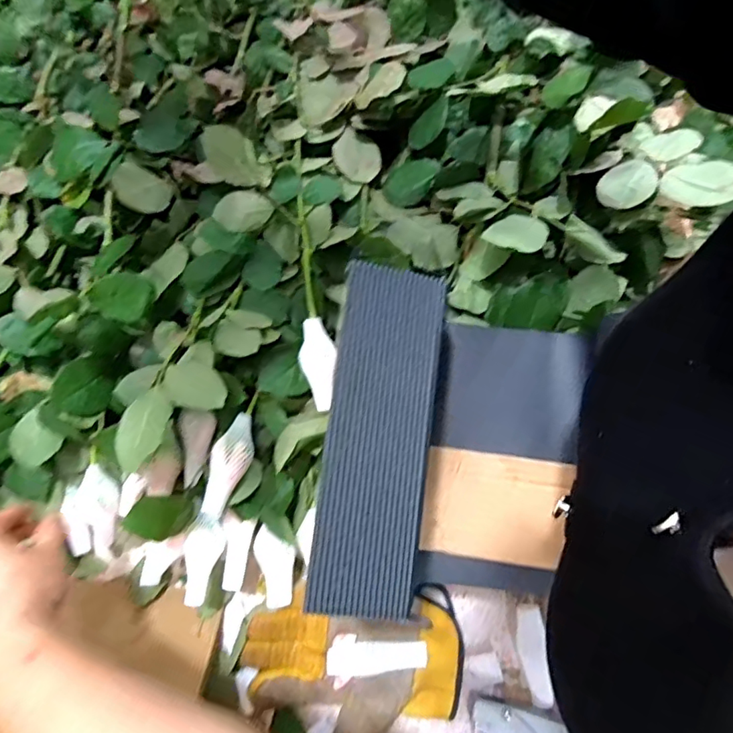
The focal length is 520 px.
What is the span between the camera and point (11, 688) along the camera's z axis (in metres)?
0.28

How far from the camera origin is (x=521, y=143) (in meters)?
0.47

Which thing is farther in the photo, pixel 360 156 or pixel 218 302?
pixel 360 156

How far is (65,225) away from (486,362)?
0.41 m

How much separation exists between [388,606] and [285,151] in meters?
0.42

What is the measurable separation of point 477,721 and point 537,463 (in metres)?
0.24

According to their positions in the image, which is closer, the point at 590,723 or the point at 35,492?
the point at 590,723

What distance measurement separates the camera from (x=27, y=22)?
0.50 meters

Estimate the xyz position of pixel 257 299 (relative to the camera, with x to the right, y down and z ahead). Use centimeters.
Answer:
(-9.9, -6.1, 46.9)

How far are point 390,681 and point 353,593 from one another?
0.23 m

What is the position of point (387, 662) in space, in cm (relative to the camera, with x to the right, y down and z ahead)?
(1.9, 26.4, 46.2)

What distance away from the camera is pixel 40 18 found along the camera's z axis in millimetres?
503

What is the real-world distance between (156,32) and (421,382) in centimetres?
53.4

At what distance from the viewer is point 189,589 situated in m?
0.44

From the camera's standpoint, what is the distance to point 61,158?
0.48 m

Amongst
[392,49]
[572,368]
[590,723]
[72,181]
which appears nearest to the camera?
[590,723]

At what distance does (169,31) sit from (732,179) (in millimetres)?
588

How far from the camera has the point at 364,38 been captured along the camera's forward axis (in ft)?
1.79

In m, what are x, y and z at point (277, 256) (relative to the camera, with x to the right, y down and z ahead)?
(-0.084, -0.104, 0.492)

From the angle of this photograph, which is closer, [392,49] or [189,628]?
[189,628]

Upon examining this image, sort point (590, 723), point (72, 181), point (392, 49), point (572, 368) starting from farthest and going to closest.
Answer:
1. point (392, 49)
2. point (72, 181)
3. point (572, 368)
4. point (590, 723)

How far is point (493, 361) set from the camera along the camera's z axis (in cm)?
44.2

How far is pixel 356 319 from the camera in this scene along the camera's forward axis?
13.11 inches
